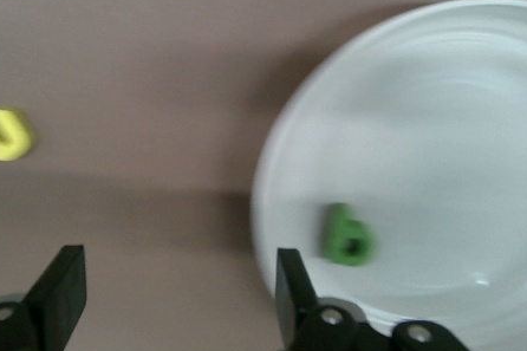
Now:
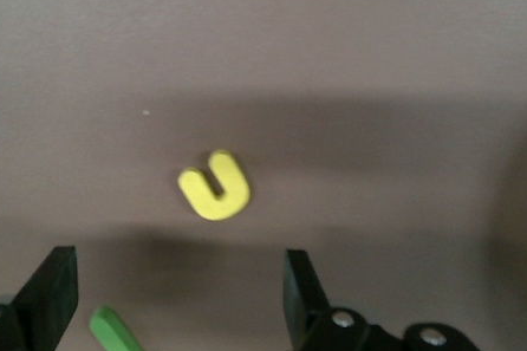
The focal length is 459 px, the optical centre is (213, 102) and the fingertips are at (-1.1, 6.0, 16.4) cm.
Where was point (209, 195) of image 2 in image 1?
out of view
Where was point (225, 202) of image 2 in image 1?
[11, 147]
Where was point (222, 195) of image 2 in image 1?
[8, 142]
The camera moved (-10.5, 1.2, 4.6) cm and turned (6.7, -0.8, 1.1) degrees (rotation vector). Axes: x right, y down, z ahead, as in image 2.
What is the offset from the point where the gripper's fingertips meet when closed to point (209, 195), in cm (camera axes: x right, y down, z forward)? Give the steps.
In image 1: out of view, so can't triangulate
Depth by eye ≈ 18.3 cm
Right of the camera = (x - centre x) * depth / focal length = (209 - 213) * 18.3 / 459 = -0.2 cm
Down from the camera = (y - centre y) * depth / focal length = (195 - 102) * 18.3 / 459 = 3.7 cm
From the fingertips = (right, down, depth) - fingertips = (-0.2, 3.7, 18.3) - (-1.1, 6.0, 16.4) = (0.9, -2.3, 1.9) cm
Would the fingertips close on that exact spot? no
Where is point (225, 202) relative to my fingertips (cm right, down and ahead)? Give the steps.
In image 1: (11, 147)
Lens distortion: small
Without the rotation = (11, 147) rotated by (-6.7, 0.8, -1.1) degrees = (16, 206)
Disparity in x = 16 - 225 = -209 px
Pixels from centre = 16 - 213 = -197 px
Depth = (focal length * move right - pixels from centre * move ahead) / disparity = (459 * (-10.5) - (-197) * 4.6) / (-209) = (-4819.5 - (-906.2)) / (-209) = -3913.3 / (-209) = 18.7 cm
Right of the camera = (x - centre x) * depth / focal length = (225 - 213) * 18.7 / 459 = 0.5 cm
Down from the camera = (y - centre y) * depth / focal length = (202 - 102) * 18.7 / 459 = 4.1 cm
From the fingertips = (right, down, depth) - fingertips = (0.5, 4.1, 18.7) - (-1.1, 6.0, 16.4) = (1.6, -1.9, 2.3) cm
Would the fingertips close on that exact spot? no
